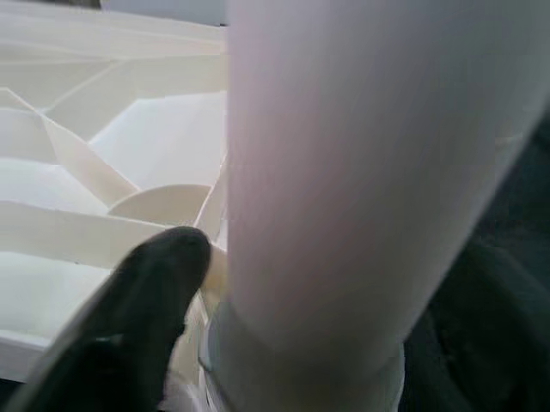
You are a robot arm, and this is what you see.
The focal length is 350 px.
Quick one: depth of point (x=367, y=56)?

3.2 centimetres.

Point (x=478, y=364) is how far from the camera?

6.3 centimetres.

Estimate how far from the lens point (x=498, y=383) is.

6.2 centimetres.

What's the additional depth of point (x=242, y=319) compared with point (x=337, y=72)?

3.1 centimetres.

Any idea how far point (x=367, y=56) is from point (x=478, y=364)?

6.0 centimetres.

